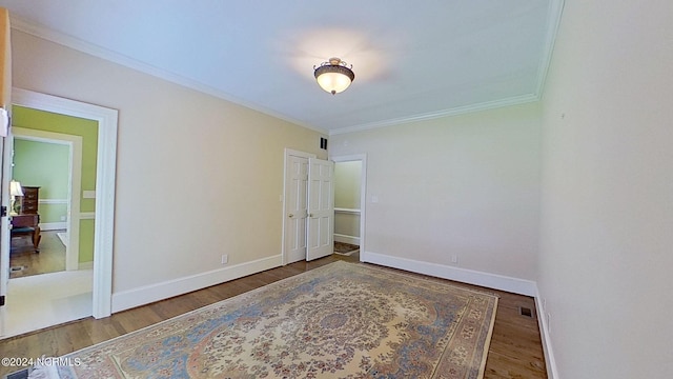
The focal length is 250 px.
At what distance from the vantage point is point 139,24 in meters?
2.20

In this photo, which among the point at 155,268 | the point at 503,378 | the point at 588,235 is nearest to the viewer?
the point at 588,235

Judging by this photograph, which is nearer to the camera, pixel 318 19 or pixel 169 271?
pixel 318 19

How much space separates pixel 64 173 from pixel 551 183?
11.1 m

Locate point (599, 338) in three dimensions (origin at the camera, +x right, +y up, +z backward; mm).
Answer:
(972, -549, -941)

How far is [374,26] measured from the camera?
212 cm

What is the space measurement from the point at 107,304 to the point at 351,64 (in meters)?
3.59

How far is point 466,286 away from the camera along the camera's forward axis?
3.68m

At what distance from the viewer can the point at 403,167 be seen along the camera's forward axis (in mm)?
4547

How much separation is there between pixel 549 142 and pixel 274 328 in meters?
3.19

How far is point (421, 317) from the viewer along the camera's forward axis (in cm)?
268

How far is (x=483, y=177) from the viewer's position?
3.76m

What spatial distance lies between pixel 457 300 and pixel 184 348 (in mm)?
2922

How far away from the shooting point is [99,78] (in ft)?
8.59

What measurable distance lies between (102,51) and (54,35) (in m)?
0.33

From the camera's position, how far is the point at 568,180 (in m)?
1.62

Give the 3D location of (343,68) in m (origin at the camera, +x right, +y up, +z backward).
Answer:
(0.07, 1.20, -2.54)

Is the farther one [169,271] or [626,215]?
[169,271]

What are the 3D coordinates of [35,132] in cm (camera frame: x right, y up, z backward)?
(-447, 85, -378)

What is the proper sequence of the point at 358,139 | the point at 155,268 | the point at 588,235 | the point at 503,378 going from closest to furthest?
the point at 588,235
the point at 503,378
the point at 155,268
the point at 358,139

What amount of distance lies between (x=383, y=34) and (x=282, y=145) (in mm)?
2766

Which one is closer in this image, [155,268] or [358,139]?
[155,268]

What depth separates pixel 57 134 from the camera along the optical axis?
3.99 metres
